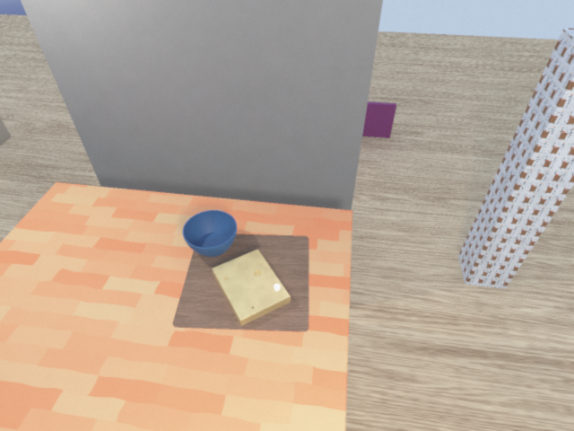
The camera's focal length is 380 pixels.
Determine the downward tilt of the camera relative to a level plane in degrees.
~44°
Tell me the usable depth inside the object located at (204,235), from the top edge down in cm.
~6 cm
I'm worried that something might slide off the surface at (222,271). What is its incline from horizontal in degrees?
~0°
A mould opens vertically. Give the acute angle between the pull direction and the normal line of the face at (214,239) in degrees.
~0°
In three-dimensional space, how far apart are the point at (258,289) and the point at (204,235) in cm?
~25 cm
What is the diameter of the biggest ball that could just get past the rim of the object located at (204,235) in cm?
~13 cm
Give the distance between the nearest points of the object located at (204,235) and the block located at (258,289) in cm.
~3 cm
